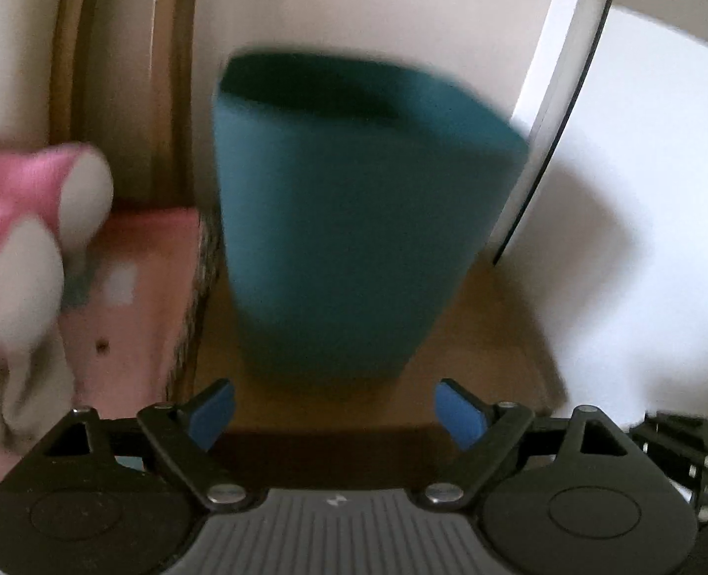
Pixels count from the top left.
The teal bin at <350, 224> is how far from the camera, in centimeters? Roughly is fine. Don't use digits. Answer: Twenty-three centimetres.
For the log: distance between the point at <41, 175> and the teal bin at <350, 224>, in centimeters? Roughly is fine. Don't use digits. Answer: Thirty-two centimetres.
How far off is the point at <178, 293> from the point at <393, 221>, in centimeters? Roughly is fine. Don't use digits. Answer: Thirty centimetres.
